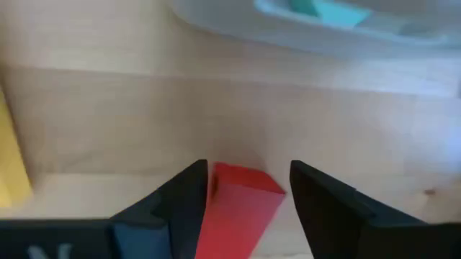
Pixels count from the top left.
**Find the distance between the yellow block at x=13, y=169 and the camera. Use meters. Digits only.**
0.105

**For the fingers to point straight at the red block at x=241, y=208, how much horizontal and vertical travel is needed, in meters?**
left: 0.005, then down: 0.013

**From the wrist camera view, is the yellow block at x=13, y=169 on the gripper's left side?**
Yep

